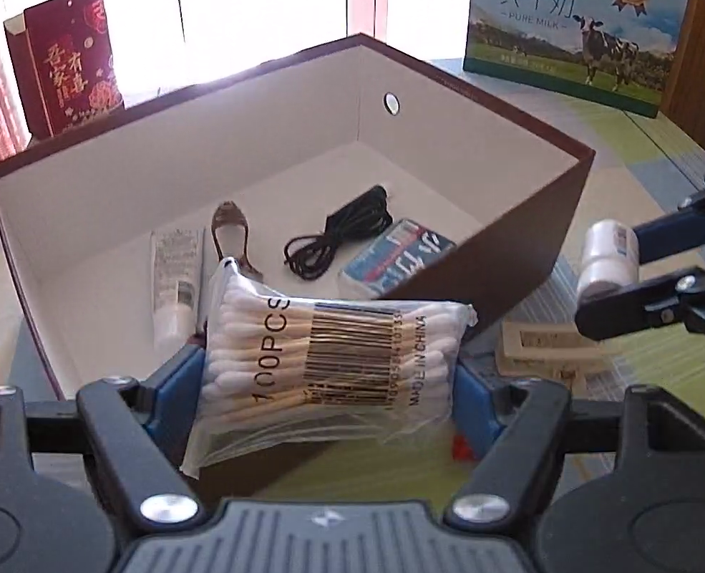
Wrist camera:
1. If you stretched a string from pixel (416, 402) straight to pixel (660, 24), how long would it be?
24.1 inches
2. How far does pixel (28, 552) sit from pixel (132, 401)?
2.2 inches
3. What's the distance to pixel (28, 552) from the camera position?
1.9 inches
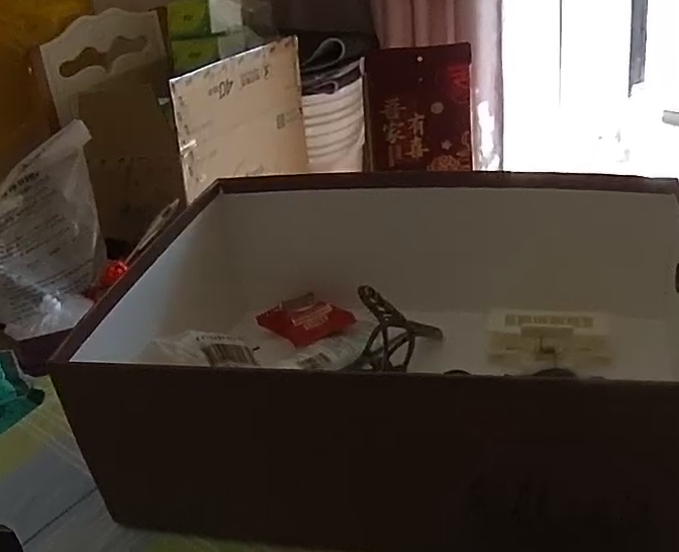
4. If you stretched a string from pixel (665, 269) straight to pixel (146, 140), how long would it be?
37.9 inches
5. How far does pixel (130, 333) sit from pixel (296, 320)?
5.3 inches
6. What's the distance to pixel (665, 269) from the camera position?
19.0 inches
